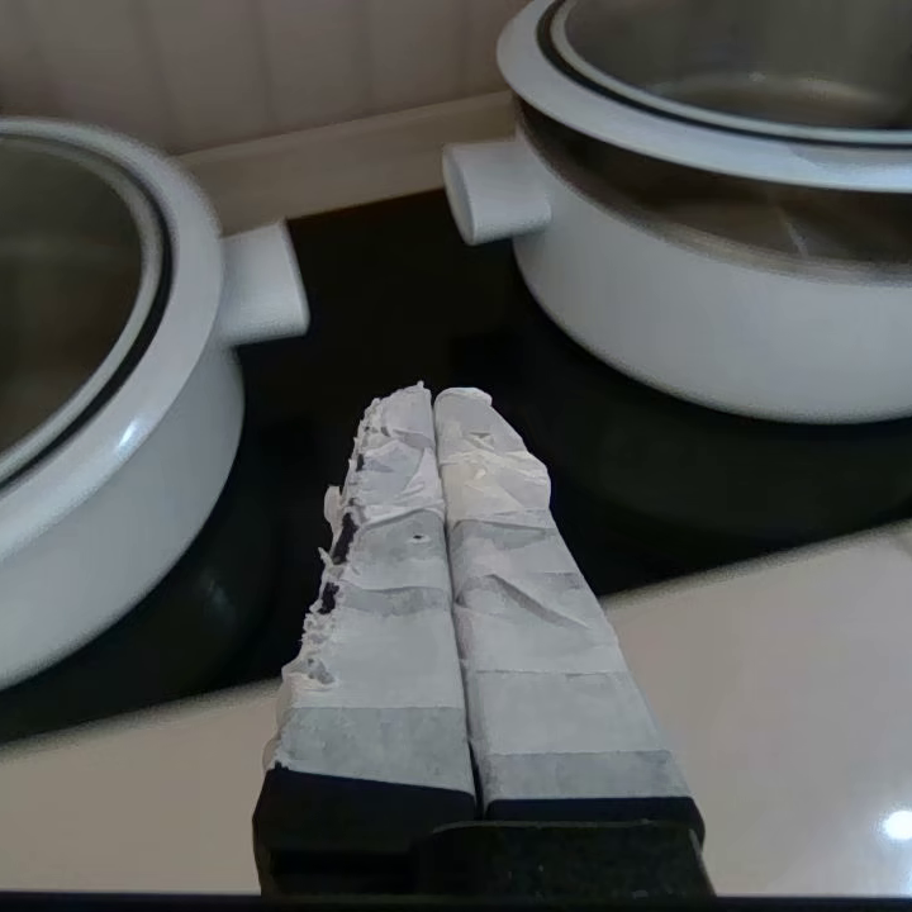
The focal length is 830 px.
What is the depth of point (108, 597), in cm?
39.4
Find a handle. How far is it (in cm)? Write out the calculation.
Pixel: (489, 169)
Edge pixels: (486, 142), (505, 237)
Size in the image = sqrt((505 - 486)^2 + (237 - 142)^2) = 97 px
Real size: about 5.7 cm
Distance from the camera = focal length * real size / size in the image = 830 * 5.7 / 97 = 48.8 cm
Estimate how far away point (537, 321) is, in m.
0.52
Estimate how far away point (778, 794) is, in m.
0.34
